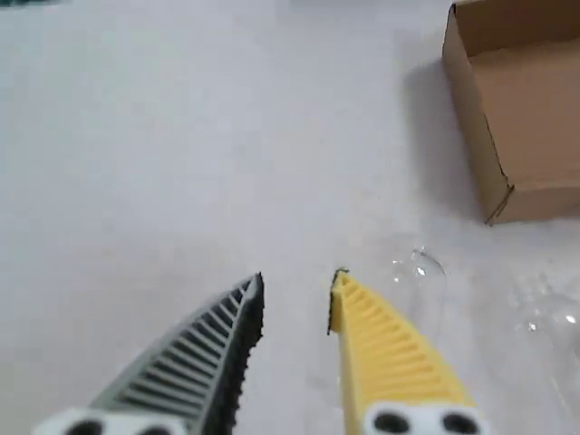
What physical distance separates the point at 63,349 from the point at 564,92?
1.269 feet

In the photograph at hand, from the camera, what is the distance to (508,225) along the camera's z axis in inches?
9.94

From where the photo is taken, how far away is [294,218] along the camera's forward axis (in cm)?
28.4

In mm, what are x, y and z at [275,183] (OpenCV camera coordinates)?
(-12, -26, 299)

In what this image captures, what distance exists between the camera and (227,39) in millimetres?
374

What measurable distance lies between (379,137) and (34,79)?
1.153 feet

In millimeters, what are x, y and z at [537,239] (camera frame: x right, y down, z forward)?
(147, 12, 245)

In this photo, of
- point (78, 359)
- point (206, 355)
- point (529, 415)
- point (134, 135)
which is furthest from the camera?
point (134, 135)

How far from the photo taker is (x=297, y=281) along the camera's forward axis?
265mm

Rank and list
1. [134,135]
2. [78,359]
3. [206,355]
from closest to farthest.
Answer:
[206,355], [78,359], [134,135]

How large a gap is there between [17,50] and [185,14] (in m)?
0.197

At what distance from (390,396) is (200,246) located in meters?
0.226

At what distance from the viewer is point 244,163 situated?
0.312 m

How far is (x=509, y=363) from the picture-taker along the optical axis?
22.4cm

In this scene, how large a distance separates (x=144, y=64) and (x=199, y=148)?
0.122 metres

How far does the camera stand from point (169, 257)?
0.294 meters

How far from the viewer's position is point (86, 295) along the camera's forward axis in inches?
11.70

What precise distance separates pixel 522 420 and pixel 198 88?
1.083 feet

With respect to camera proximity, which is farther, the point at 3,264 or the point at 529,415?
the point at 3,264

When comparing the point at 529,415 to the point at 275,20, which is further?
the point at 275,20

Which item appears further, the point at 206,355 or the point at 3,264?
the point at 3,264

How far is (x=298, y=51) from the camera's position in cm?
34.9

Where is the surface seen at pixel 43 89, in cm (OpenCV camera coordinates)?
(-24.3, -12.8, 40.3)
